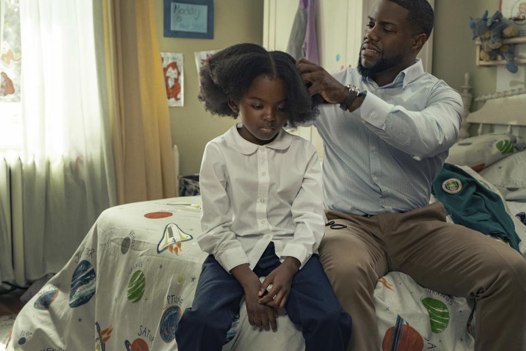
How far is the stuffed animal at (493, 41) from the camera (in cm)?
280.5
